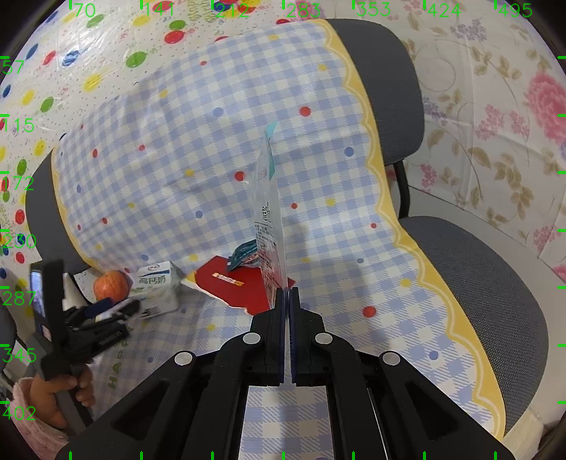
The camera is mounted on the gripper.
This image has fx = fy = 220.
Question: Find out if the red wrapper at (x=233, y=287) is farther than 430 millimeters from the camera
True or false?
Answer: false

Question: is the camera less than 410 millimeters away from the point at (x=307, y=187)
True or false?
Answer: true

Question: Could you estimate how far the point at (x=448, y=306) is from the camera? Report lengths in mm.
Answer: 174 millimeters

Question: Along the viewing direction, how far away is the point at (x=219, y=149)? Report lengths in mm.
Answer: 272 millimeters

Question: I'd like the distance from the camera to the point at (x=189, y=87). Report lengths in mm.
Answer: 234 millimeters

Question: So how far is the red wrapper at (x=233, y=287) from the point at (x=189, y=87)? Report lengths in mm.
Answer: 292 millimeters

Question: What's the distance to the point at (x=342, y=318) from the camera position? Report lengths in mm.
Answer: 211 millimeters

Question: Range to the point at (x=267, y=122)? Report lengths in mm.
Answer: 263 millimeters

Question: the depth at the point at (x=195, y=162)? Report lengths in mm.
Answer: 276 millimeters

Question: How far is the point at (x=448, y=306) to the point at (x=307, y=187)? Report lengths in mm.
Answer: 243 millimeters

